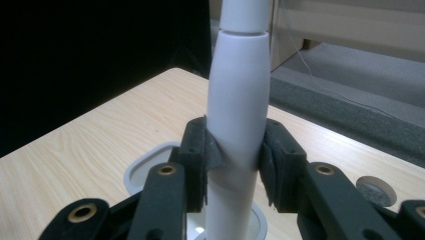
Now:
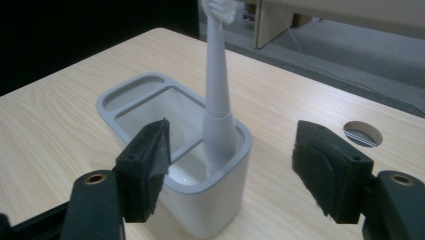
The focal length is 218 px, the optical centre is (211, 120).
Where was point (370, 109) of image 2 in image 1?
[382, 162]
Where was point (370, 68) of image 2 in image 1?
[383, 91]
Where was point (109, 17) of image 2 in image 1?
[127, 50]
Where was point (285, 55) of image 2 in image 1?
[296, 78]
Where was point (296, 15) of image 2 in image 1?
[306, 40]
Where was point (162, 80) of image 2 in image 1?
hidden
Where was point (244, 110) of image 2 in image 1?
hidden
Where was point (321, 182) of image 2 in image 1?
on the gripper
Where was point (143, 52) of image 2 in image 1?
[160, 95]
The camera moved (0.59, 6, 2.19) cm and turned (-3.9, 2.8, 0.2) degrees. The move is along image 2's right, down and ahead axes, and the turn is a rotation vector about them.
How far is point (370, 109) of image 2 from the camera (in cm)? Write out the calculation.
Match in image 1: (382, 162)
Lens distortion: small
Corrected for the turn = (382, 162) rotated by (3.9, -2.8, -0.2) degrees = (364, 145)
Parallax in y = 145 - 109 = 36 px
Pixels from centre = 145 - 120 = 25 px
Depth = (focal length × move down - pixels from centre × move ahead) / parallax = (218 × 6 - 25 × 2.19) / 36 = (1308 - 54.75) / 36 = 1253.25 / 36 = 34.8 cm
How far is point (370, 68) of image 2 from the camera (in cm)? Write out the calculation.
Match in image 1: (383, 91)
Lens distortion: small
Corrected for the turn = (383, 91) rotated by (3.9, -2.8, -0.2) degrees = (368, 77)
Parallax in y = 77 - 68 = 9 px, too small to triangulate
Estimated depth ≈ 158.8 cm
